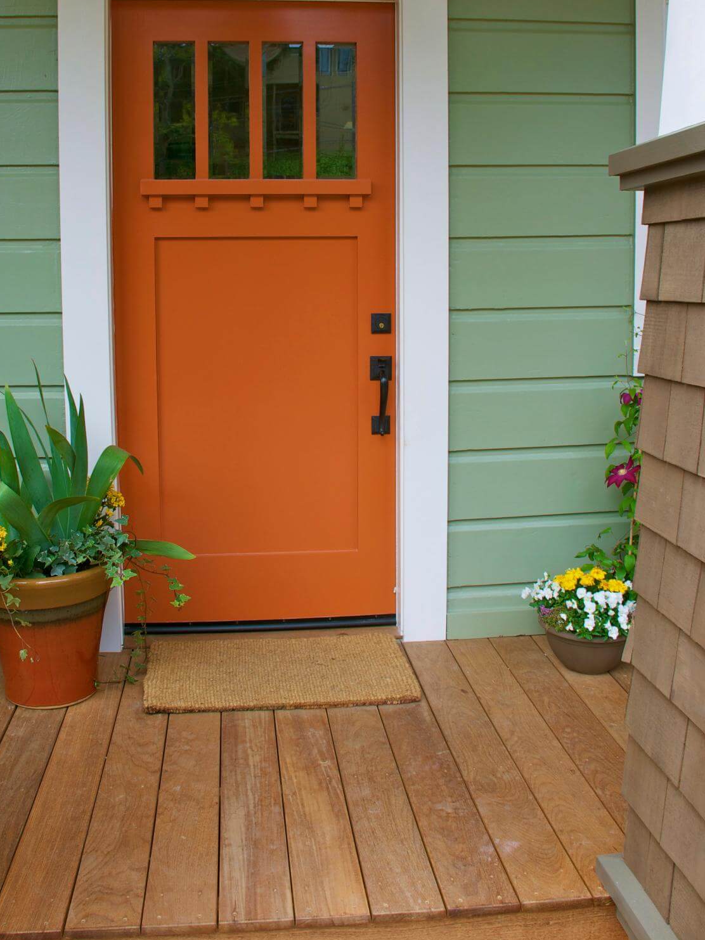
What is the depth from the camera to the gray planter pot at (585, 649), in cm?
251.0
